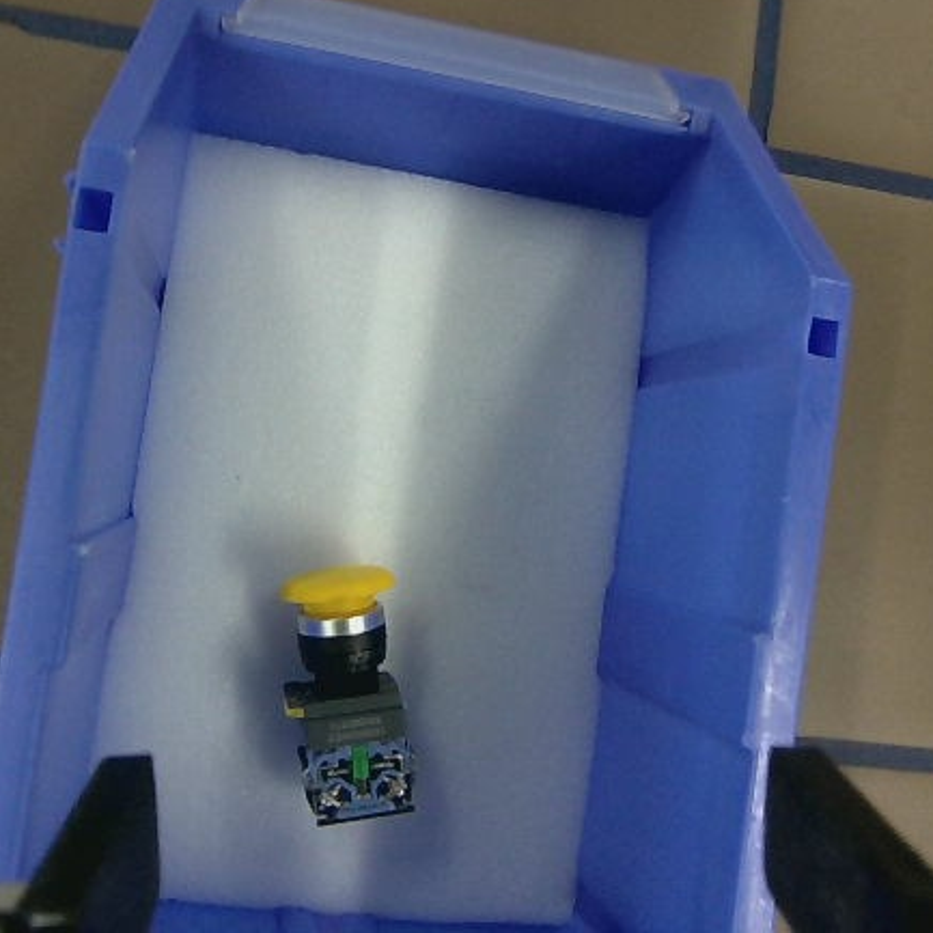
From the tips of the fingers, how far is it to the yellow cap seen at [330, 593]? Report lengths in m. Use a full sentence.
From the fingertips, the distance to the yellow cap seen at [330, 593] comes to 0.164 m.
